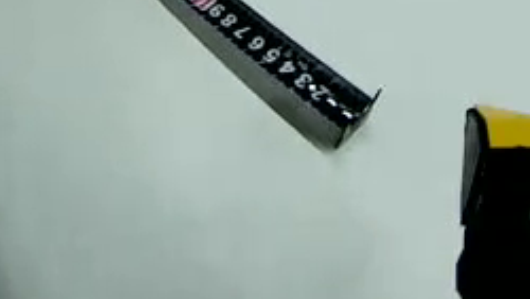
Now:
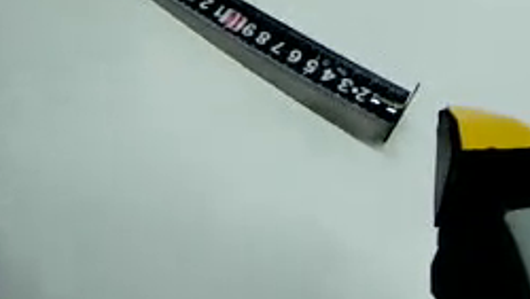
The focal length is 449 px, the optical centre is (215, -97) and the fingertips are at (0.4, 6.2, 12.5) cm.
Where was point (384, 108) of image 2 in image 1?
[340, 111]
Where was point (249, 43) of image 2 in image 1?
[213, 25]
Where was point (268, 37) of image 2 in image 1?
[233, 20]
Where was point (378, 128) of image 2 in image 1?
[329, 132]
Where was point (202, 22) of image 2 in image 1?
out of view
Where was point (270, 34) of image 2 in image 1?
[236, 18]
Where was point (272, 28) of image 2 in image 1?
[239, 11]
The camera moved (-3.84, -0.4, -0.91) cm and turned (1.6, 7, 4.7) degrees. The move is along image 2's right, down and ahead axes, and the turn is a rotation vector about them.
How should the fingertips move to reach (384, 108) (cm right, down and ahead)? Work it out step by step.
Same point in image 1: (340, 111)
Lens distortion: too large to triangulate
Depth ~ 17.9 cm
Right of the camera ~ 7.7 cm
Down from the camera ~ 9.3 cm
Offset = (right, down, depth) - fingertips = (7.7, 9.3, 17.9) - (0.4, 6.2, 12.5) = (7.3, 3.1, 5.4) cm
Between the fingers? no
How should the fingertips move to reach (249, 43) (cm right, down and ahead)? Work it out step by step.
Same point in image 1: (213, 25)
Lens distortion: small
Corrected for the turn = (213, 25) rotated by (-1.6, -7, -4.7) degrees = (168, 41)
Disparity in x = 168 - 249 = -81 px
Pixels from centre = 168 - 215 = -47 px
Depth = (focal length * move right - pixels from centre * move ahead) / disparity = (449 * (-3.84) - (-47) * (-0.91)) / (-81) = (-1724.16 - 42.77) / (-81) = -1766.93 / (-81) = 21.8 cm
Right of the camera ~ 1.7 cm
Down from the camera ~ 7.0 cm
Offset = (right, down, depth) - fingertips = (1.7, 7.0, 21.8) - (0.4, 6.2, 12.5) = (1.3, 0.8, 9.3) cm
Between the fingers? no
